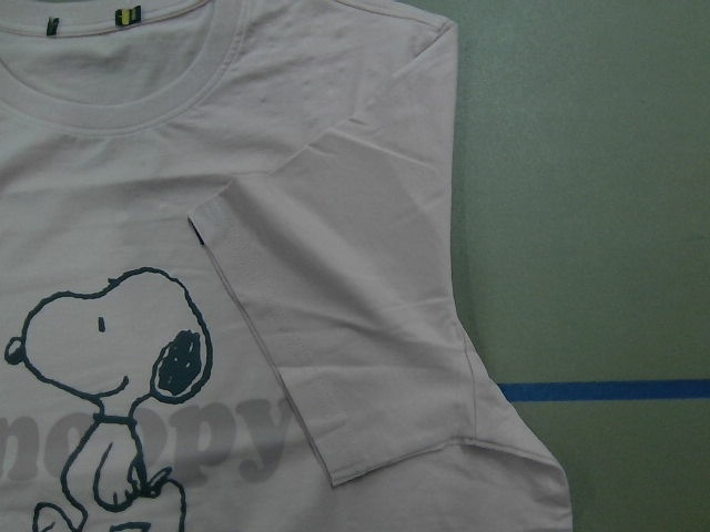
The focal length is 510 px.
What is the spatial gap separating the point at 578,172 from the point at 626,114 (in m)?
0.045

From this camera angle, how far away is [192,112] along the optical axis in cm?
31.4

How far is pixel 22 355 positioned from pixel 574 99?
0.355 m

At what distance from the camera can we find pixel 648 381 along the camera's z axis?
10.85 inches

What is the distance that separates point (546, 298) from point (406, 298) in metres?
0.078

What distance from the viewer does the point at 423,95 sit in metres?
0.306

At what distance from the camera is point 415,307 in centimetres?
28.5

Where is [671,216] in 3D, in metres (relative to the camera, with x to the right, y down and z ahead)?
(0.177, -0.027, 0.288)

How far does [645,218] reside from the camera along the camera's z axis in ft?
0.946

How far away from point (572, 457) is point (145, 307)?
0.251m

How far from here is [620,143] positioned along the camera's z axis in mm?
295

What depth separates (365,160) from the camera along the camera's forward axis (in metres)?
0.303

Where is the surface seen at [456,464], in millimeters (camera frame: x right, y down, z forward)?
(53, 107, 273)

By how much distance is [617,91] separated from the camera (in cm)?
30.0

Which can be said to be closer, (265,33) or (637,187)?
(637,187)

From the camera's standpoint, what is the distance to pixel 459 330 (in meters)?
0.280

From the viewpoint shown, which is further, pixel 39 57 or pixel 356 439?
pixel 39 57

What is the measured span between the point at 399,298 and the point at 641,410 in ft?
0.465

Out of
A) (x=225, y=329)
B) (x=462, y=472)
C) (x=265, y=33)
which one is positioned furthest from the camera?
(x=265, y=33)

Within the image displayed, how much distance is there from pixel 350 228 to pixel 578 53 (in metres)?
0.172

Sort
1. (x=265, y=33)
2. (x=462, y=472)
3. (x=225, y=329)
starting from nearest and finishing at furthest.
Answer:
(x=462, y=472)
(x=225, y=329)
(x=265, y=33)

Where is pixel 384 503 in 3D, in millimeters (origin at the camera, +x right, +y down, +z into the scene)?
(15, 128, 274)
